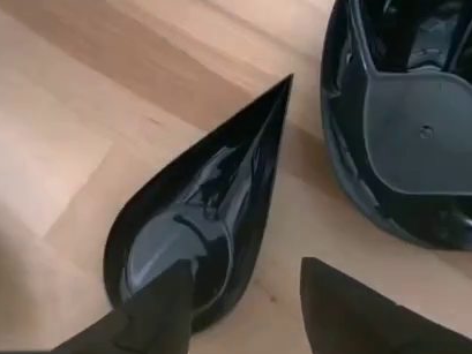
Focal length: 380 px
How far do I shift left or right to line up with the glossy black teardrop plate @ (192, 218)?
Left: 1.8 cm
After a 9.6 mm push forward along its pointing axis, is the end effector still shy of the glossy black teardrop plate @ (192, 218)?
Yes
